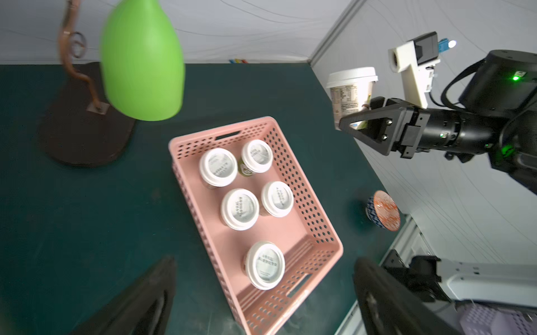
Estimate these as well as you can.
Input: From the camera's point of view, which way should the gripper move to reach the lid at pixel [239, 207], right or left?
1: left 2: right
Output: 1
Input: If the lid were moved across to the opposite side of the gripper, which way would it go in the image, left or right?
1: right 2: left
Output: 1
